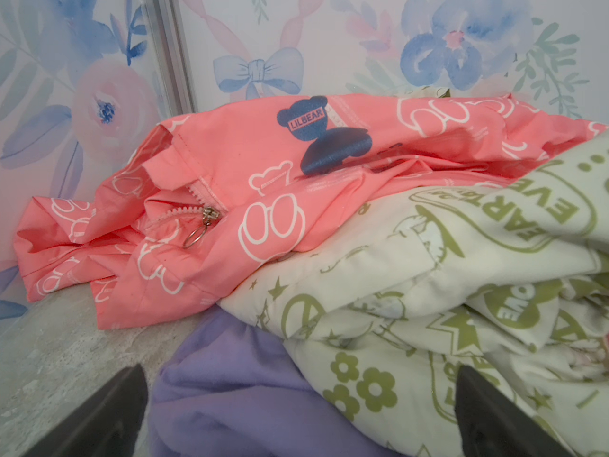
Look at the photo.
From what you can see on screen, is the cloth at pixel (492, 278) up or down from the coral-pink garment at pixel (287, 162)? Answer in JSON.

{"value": "down"}

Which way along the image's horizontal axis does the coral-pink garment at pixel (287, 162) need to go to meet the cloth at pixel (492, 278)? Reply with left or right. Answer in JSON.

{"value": "right"}

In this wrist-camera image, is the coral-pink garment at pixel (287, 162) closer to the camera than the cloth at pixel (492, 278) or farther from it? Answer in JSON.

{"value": "farther"}

